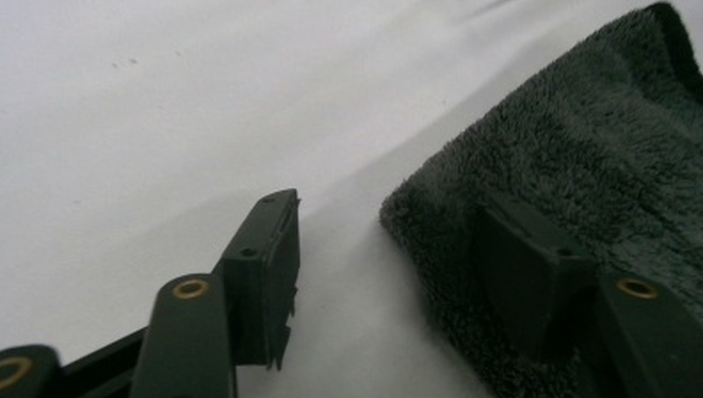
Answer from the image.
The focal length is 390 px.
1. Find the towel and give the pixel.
(609,162)
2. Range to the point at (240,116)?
13.3 cm, roughly.
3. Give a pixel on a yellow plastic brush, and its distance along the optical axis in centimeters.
This image doesn't seem to have a yellow plastic brush in it.
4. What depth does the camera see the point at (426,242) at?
I'd say 9.7 cm.
